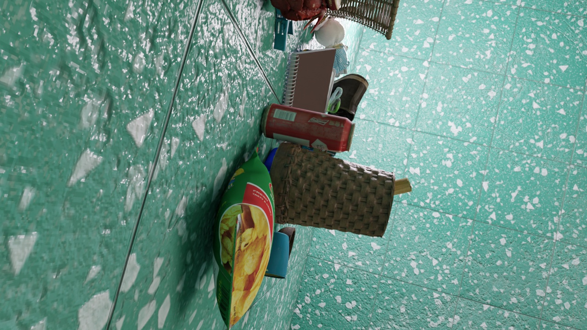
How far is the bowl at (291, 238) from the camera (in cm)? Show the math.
Edge pixels: (278, 231), (290, 256)
True span ≈ 8.2 cm
Apparent span = √((290 - 278)² + (256 - 231)²) = 28 px
Focal length ≈ 420 px
Depth = focal length × true span / apparent span = 420 × 8.2 / 28 = 123.0 cm
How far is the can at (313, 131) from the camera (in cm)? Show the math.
Edge pixels: (261, 119), (352, 137)
True span ≈ 17.3 cm
Apparent span = √((352 - 261)² + (137 - 119)²) = 93 px
Depth = focal length × true span / apparent span = 420 × 17.3 / 93 = 78.1 cm
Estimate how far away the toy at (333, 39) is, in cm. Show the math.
Edge pixels: (320, 22), (347, 73)
True span ≈ 15.1 cm
Apparent span = √((347 - 320)² + (73 - 22)²) = 58 px
Depth = focal length × true span / apparent span = 420 × 15.1 / 58 = 109.3 cm
